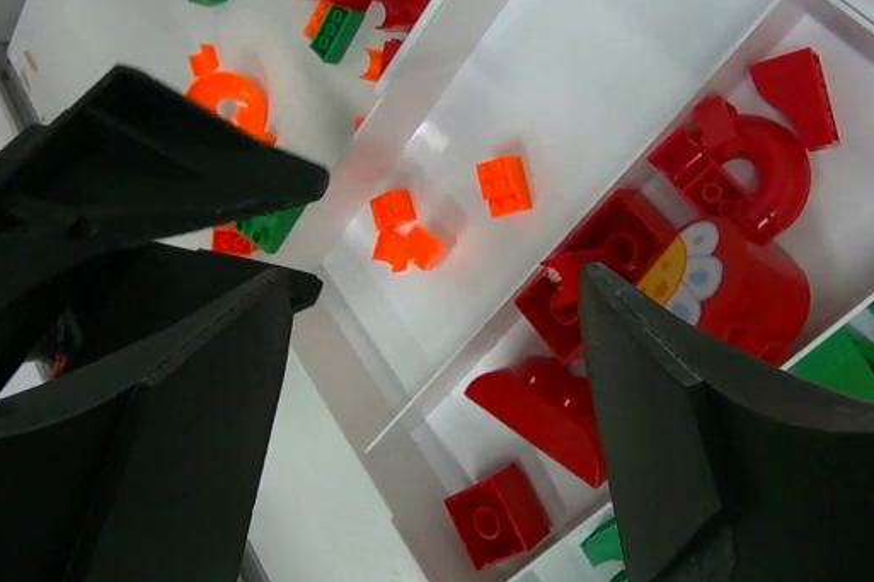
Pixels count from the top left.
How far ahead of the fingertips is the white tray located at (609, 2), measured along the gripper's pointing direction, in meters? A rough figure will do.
around 0.15m
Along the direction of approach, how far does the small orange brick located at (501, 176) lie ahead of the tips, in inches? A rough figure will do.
around 4in
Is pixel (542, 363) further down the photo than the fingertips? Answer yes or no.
yes
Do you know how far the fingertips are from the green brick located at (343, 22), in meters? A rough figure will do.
around 0.23m
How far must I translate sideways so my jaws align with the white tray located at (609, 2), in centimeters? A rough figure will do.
7cm to the right
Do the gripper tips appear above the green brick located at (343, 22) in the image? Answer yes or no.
no
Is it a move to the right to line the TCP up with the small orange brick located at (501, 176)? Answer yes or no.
yes
